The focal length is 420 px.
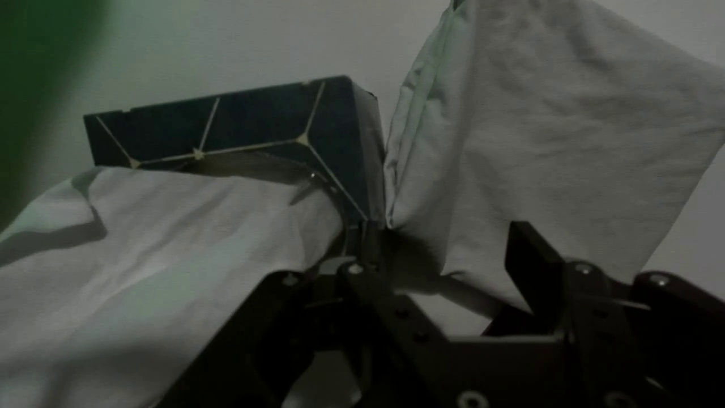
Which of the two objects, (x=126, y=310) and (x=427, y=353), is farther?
(x=126, y=310)

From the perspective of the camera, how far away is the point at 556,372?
8.7cm

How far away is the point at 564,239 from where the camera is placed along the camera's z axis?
10.43 inches

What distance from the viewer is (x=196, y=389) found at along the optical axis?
0.264 ft

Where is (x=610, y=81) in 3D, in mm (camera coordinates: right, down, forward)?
(145, -73, 245)

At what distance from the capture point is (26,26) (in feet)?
0.96

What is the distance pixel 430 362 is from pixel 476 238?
0.20 m

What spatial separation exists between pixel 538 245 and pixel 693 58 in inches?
7.41

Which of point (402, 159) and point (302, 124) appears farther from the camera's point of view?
point (402, 159)

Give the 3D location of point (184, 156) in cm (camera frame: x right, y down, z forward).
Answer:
(-7.2, -2.0, 16.7)

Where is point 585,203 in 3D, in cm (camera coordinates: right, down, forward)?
(13.8, -0.1, 26.0)

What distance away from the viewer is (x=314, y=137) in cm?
16.3

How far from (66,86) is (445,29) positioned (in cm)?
26.6

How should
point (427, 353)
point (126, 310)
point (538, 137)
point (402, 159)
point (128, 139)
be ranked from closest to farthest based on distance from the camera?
point (427, 353)
point (126, 310)
point (128, 139)
point (402, 159)
point (538, 137)

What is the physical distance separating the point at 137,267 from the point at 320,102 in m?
0.09

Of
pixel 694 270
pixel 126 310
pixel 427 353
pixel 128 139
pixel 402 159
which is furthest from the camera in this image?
pixel 694 270

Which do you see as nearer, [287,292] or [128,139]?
[287,292]

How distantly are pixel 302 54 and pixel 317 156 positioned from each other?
14.1 centimetres

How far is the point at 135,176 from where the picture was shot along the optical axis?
0.527ft

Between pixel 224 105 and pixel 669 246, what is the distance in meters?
0.29

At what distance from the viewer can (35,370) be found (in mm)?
133

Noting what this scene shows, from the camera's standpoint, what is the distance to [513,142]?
0.845ft

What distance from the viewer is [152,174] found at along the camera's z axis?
0.16 meters
